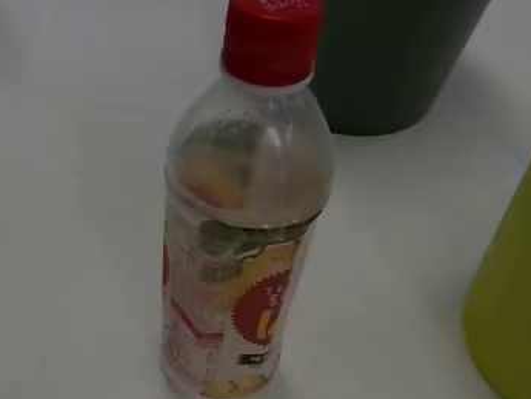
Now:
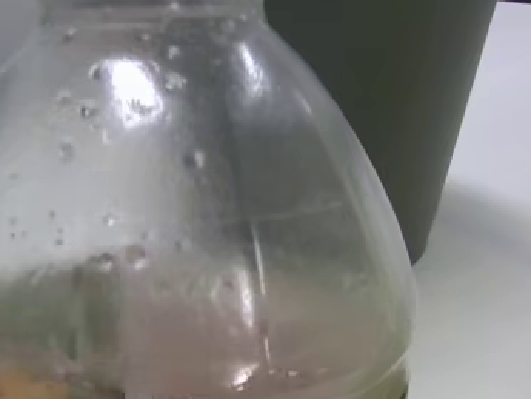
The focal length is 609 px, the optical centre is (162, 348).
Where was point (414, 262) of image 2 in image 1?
[415, 120]
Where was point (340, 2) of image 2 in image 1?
out of view
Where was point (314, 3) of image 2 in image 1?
out of view
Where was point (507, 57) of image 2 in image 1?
out of view
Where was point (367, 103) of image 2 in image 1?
[405, 2]
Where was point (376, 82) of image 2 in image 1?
out of view
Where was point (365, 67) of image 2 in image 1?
out of view
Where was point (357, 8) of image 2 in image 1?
out of view
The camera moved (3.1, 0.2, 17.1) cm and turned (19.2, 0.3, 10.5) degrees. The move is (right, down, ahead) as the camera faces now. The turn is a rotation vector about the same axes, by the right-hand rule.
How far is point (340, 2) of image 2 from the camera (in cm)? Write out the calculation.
In image 1: out of view, so can't triangulate
Depth by eye ~ 24.5 cm
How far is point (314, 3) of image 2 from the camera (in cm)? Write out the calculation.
In image 1: out of view, so can't triangulate
Depth by eye ~ 24.6 cm
